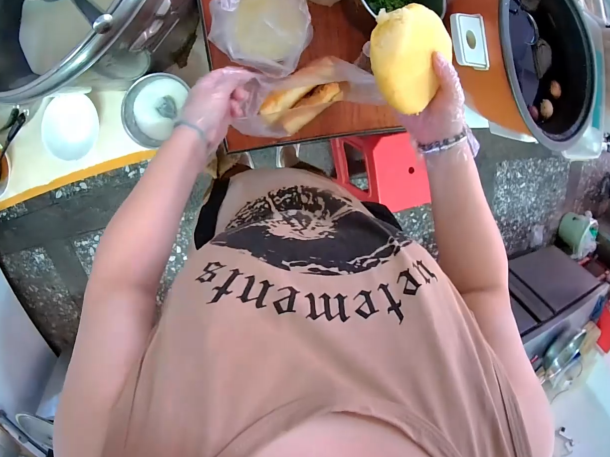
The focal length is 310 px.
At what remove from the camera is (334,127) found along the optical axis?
1.953 ft

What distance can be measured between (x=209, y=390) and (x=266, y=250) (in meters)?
0.122

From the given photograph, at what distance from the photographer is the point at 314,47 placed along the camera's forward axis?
20.29 inches

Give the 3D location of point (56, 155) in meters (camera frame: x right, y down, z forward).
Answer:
(-0.609, -0.188, 0.559)

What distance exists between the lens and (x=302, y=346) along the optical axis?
0.632ft

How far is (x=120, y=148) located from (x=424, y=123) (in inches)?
28.44

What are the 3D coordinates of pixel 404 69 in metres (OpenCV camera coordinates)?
(0.095, -0.147, 0.247)

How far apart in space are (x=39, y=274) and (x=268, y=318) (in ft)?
6.350

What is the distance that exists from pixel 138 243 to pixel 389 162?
841 millimetres

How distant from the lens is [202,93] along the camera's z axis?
0.352 m

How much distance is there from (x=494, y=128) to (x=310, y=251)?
59.4 centimetres

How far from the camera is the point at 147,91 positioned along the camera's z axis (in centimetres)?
55.4

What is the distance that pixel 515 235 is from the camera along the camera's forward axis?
191.8 centimetres

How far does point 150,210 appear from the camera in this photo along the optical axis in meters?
0.301

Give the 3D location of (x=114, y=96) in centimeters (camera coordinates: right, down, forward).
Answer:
(-46.1, -33.0, 59.7)

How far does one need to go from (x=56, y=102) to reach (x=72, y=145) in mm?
119

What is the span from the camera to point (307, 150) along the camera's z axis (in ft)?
4.697

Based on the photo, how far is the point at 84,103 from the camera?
513 millimetres
